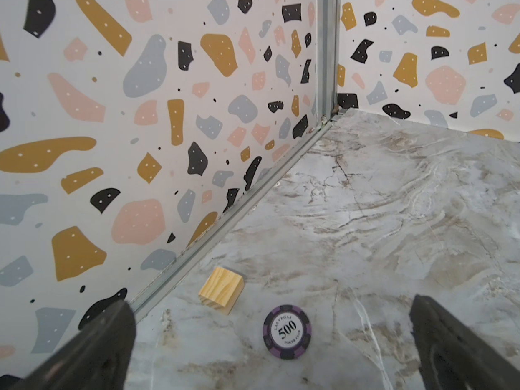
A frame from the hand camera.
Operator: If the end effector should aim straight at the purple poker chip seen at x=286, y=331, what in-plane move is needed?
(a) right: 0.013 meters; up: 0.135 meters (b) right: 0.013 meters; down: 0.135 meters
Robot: b
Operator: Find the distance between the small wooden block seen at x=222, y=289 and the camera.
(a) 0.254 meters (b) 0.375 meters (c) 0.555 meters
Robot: a
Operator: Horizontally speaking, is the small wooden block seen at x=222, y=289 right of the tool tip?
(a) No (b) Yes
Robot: a
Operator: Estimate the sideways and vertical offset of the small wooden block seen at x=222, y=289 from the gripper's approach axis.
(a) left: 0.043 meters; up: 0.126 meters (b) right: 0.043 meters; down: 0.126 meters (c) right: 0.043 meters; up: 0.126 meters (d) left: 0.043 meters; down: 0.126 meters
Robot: d
